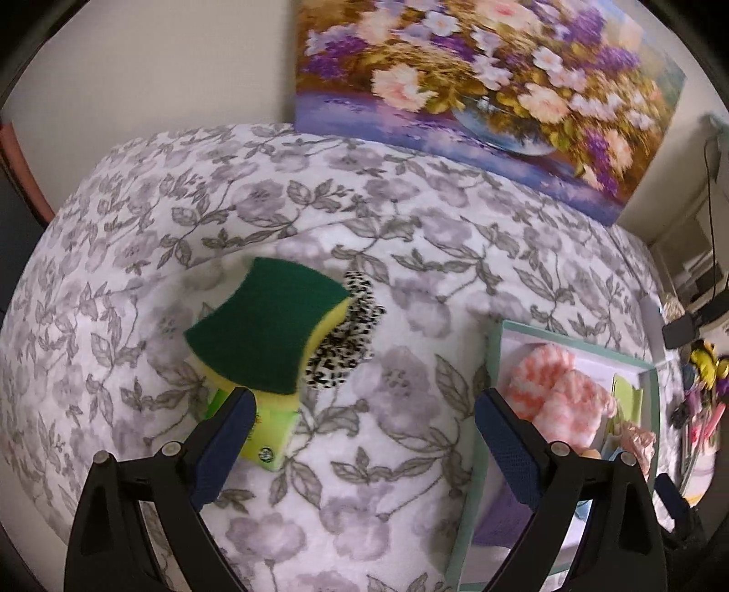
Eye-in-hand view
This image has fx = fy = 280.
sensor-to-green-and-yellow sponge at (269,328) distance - 6 inches
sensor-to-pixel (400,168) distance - 13 inches
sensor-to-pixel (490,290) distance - 10 inches
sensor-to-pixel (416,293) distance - 10 inches
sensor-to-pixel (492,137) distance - 12 inches
